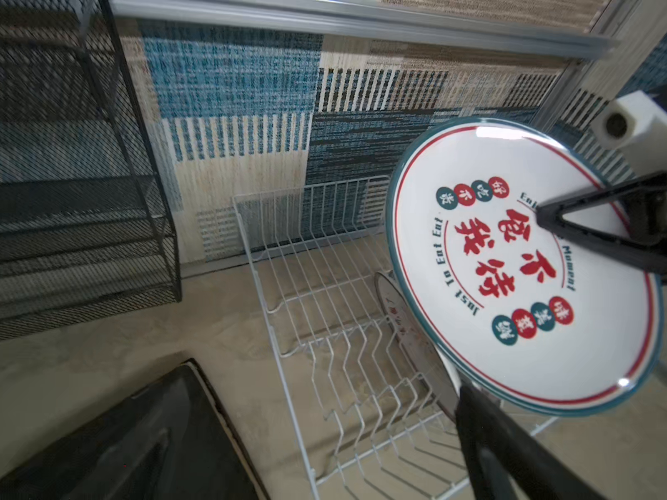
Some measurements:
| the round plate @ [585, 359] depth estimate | 189 millimeters. |
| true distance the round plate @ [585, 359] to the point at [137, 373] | 483 millimeters. |
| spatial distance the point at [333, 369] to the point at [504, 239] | 312 millimeters. |
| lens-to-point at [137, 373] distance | 379 millimeters. |
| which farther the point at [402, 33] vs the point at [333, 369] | The point at [333, 369]. |
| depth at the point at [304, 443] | 369 millimeters. |
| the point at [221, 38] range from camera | 319 millimeters. |
